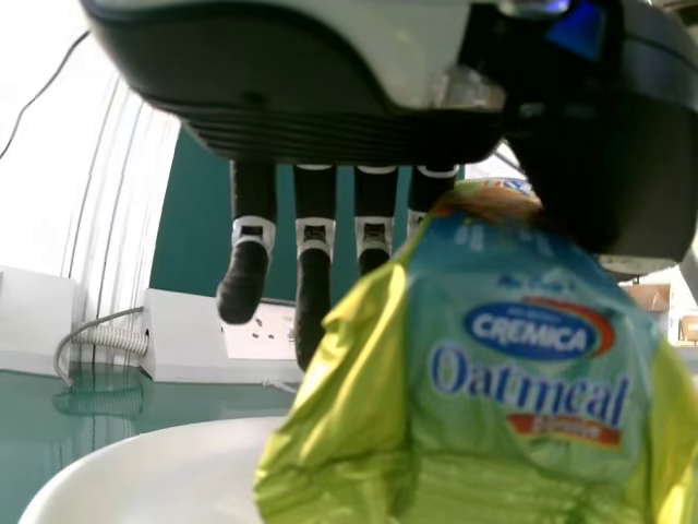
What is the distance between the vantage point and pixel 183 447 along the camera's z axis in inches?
6.70

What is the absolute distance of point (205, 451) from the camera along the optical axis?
0.575 feet
